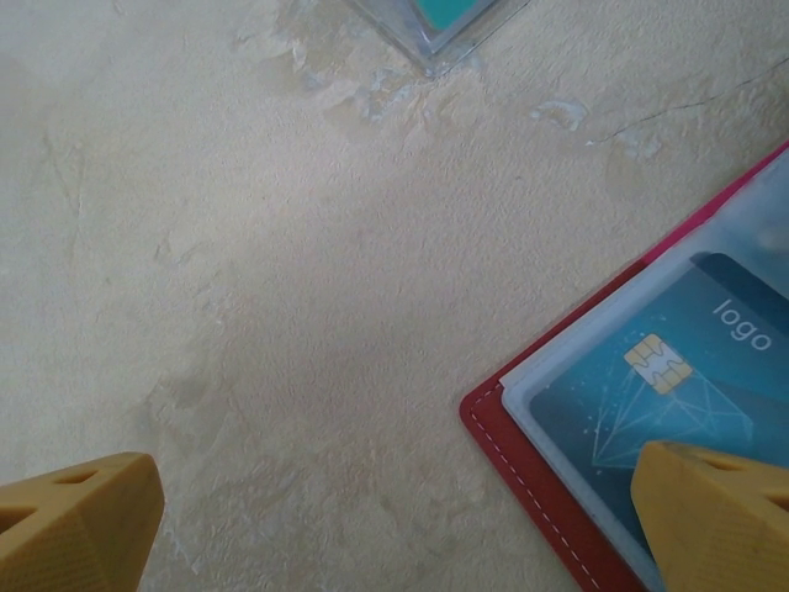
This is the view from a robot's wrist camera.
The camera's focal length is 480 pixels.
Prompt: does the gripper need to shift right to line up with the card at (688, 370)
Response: Yep.

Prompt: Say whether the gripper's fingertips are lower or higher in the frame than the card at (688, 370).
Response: In the frame, the gripper's fingertips appear lower than the card at (688, 370).

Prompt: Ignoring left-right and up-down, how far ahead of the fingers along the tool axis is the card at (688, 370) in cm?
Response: That'd be 1.2 centimeters.

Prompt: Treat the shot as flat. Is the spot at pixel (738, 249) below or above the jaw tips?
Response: The spot at pixel (738, 249) appears above the jaw tips in the shot.

